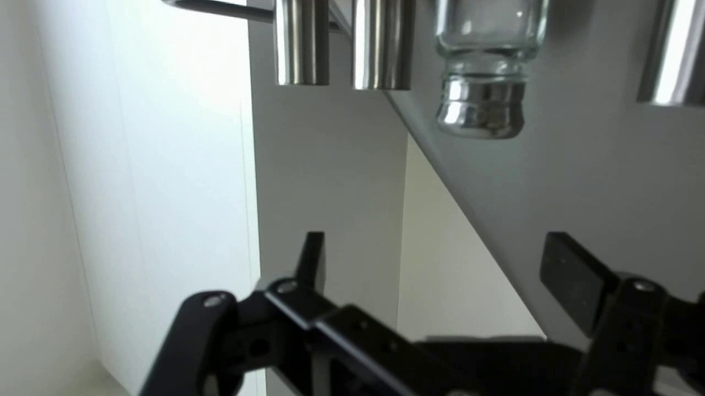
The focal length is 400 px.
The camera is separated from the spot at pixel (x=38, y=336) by 86.5cm.
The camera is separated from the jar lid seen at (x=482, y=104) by 15.8cm.
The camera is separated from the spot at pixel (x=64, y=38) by 67.7cm.
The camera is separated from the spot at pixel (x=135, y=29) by 52.9cm.
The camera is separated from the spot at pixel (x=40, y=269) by 84.2cm.
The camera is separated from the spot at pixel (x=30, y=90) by 76.7cm.
